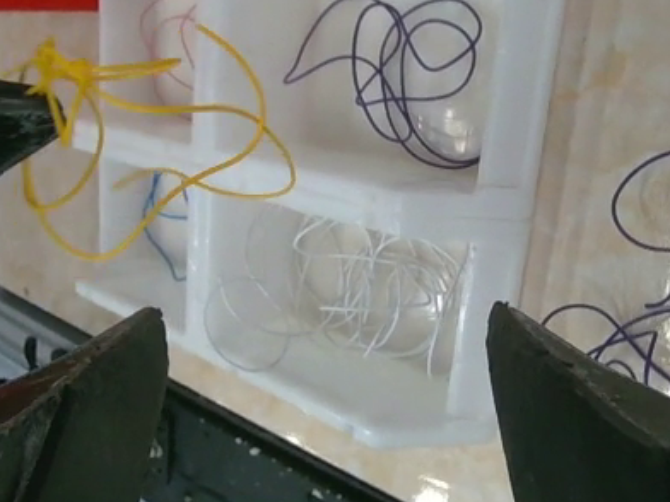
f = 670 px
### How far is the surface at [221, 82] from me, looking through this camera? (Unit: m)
0.373 meters or so.

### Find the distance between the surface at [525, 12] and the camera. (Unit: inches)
It's 11.4 inches away.

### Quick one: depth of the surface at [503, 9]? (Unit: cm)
Depth: 29.1 centimeters.

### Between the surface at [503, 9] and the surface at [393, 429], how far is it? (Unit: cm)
Roughly 20.8 centimeters.

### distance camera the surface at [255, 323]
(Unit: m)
The camera is 0.426 meters from the surface at [255, 323].

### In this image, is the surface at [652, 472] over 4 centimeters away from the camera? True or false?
true

